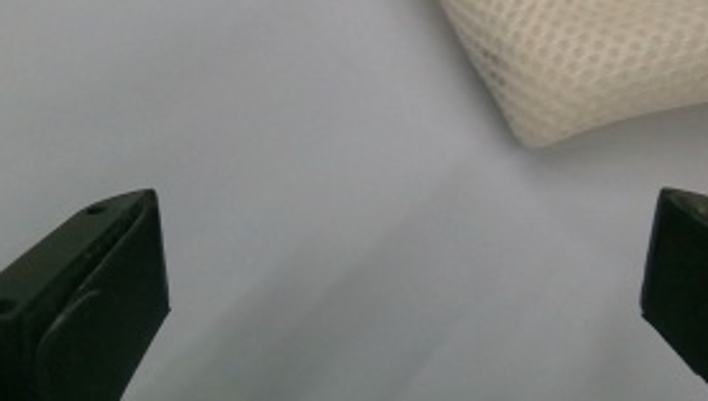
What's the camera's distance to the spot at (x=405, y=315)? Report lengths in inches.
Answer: 5.4 in.
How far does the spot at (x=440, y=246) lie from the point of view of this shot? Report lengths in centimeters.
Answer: 14.5 cm.
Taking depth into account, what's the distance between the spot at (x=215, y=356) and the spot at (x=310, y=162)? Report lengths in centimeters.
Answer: 5.5 cm.
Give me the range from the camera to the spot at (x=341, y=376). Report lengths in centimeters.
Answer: 13.0 cm.
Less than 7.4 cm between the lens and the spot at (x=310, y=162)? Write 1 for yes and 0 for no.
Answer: 0
